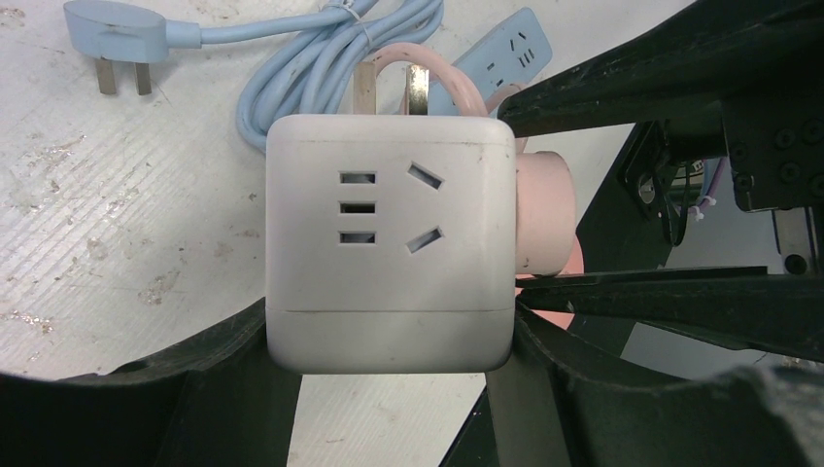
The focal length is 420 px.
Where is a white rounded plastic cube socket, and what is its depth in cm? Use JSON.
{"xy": [390, 185], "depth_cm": 9.0}
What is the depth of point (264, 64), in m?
0.22
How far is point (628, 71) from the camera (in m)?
0.10
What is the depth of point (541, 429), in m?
0.08
